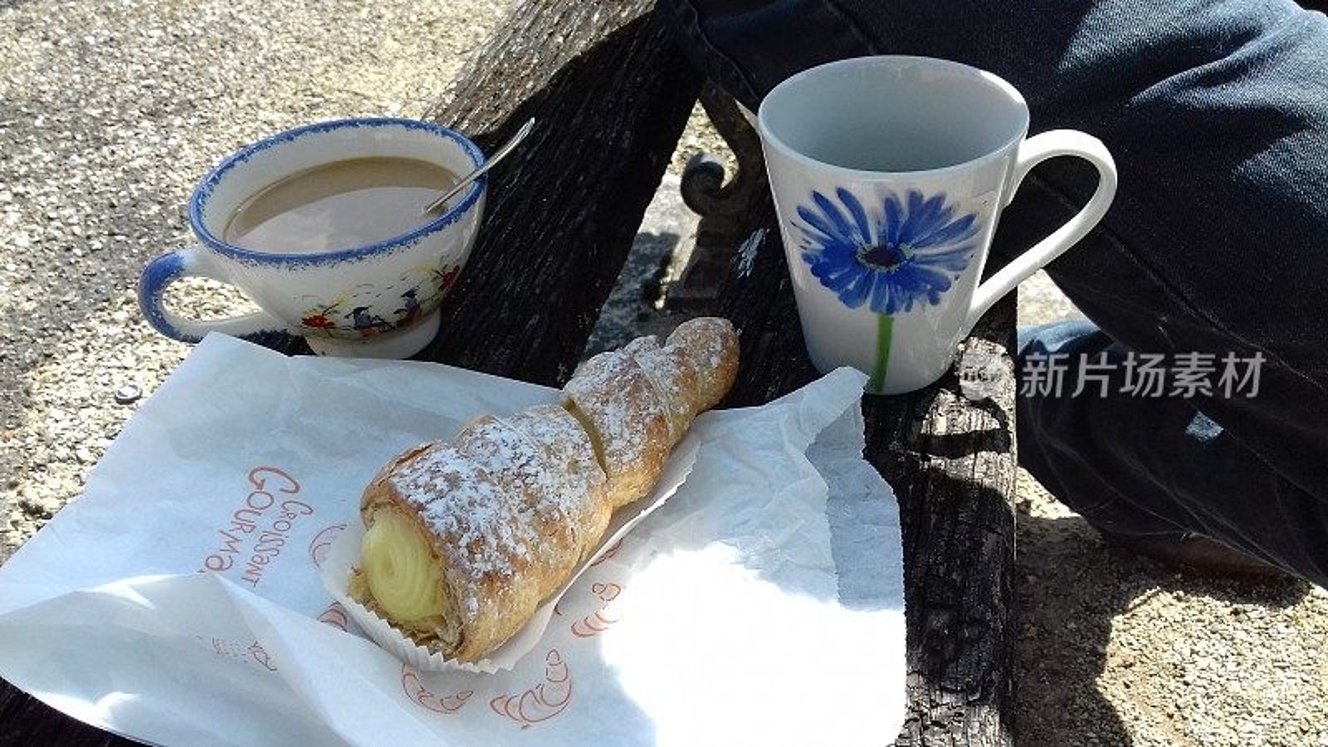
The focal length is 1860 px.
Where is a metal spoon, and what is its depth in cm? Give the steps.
Pixel: (482, 168)
Edge pixels: (422, 214), (533, 123)
Size in pixels = √((533 - 422)² + (214 - 123)²) = 144 px
Actual size ≈ 5.4 cm
Depth = focal length × actual size / size in pixels = 1860 × 5.4 / 144 = 69.8 cm
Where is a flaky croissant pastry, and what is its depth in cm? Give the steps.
Pixel: (528, 490)
Edge pixels: (375, 610), (734, 331)
Size in pixels = √((734 - 375)² + (610 - 331)²) = 455 px
Actual size ≈ 14.6 cm
Depth = focal length × actual size / size in pixels = 1860 × 14.6 / 455 = 59.7 cm
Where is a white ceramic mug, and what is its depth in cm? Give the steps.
Pixel: (903, 206)
Edge pixels: (870, 389), (937, 60)
Size in pixels = √((937 - 870)² + (389 - 60)²) = 336 px
Actual size ≈ 11.9 cm
Depth = focal length × actual size / size in pixels = 1860 × 11.9 / 336 = 65.9 cm
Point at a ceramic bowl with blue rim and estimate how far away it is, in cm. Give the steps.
Pixel: (332, 278)
Edge pixels: (140, 288), (482, 211)
Size in pixels = √((482 - 140)² + (288 - 211)²) = 351 px
Actual size ≈ 12.9 cm
Depth = focal length × actual size / size in pixels = 1860 × 12.9 / 351 = 68.4 cm
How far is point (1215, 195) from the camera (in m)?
0.647
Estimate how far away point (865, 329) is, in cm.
66.9
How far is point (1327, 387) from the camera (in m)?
0.663
